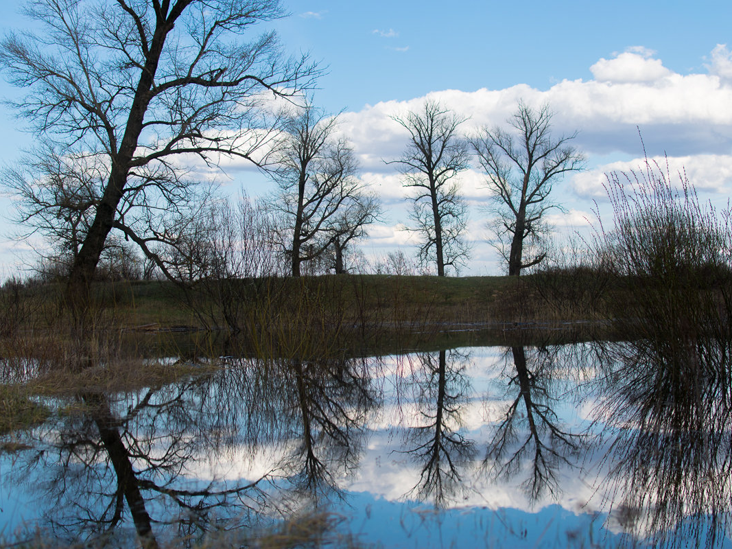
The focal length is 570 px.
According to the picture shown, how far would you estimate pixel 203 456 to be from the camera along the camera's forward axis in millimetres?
4735

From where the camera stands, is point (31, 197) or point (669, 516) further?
point (31, 197)

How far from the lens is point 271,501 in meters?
3.66

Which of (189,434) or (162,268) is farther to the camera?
(162,268)

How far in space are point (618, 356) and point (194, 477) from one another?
8.43 meters

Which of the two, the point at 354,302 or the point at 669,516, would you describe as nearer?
the point at 669,516

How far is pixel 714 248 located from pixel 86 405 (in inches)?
309

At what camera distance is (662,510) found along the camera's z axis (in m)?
3.27

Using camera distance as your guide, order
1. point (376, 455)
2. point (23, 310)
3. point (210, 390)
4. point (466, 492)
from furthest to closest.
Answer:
point (23, 310)
point (210, 390)
point (376, 455)
point (466, 492)

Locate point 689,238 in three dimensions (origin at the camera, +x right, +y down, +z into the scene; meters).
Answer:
(4.02, -0.45, 7.03)

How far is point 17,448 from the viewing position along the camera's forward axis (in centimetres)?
495

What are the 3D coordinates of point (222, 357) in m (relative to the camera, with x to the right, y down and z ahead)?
(-2.71, 1.58, 10.88)

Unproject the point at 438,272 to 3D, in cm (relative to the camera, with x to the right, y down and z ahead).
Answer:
(455, -11, 3568)

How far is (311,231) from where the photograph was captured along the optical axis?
33.0 meters

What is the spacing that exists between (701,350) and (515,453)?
12.7 feet

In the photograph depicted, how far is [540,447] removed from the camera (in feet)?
15.3

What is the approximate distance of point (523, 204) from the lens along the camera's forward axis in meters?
33.4

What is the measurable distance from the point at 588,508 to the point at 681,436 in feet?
6.14

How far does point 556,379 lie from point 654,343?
139 cm

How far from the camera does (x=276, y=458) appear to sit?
15.2ft

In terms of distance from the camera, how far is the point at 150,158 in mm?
18878

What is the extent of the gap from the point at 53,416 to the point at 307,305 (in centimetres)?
408

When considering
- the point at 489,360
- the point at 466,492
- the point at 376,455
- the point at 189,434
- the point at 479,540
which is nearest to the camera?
the point at 479,540
